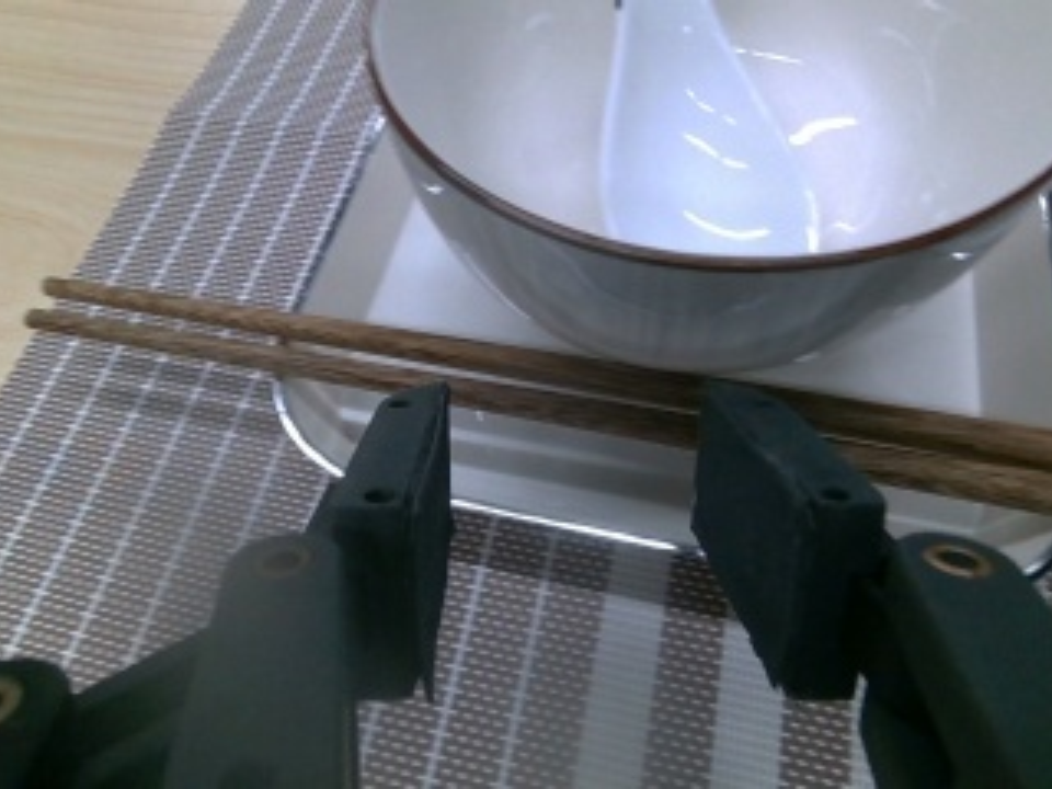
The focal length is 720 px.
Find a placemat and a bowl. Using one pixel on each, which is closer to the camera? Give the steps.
Placemat: pixel (126, 468), depth ≈ 15.9 cm
Bowl: pixel (922, 106), depth ≈ 13.2 cm
Compare the depths: 13.2 < 15.9
Closer to the camera: bowl
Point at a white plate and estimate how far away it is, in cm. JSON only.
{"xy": [964, 353], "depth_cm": 15.2}
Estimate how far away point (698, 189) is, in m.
0.144
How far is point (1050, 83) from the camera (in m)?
0.109
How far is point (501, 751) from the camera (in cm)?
12.6
